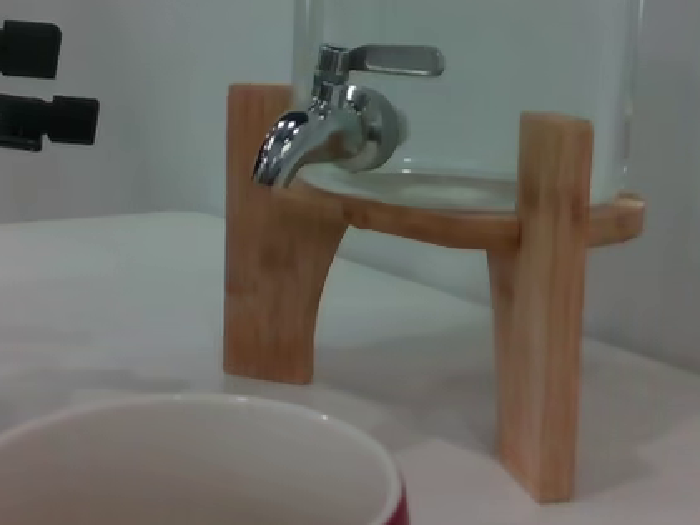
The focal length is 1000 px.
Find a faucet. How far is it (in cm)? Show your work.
Pixel: (350, 127)
Edge pixels: (312, 94), (398, 147)
Apparent size = √((398 - 312)² + (147 - 94)²) = 101 px
True size ≈ 4.2 cm
Depth = focal length · true size / apparent size = 1000 · 4.2 / 101 = 41.6 cm
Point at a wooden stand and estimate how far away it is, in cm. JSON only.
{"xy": [283, 233], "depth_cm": 48.8}
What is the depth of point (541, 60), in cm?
40.3
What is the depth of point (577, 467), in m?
0.441
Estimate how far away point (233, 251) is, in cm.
50.1
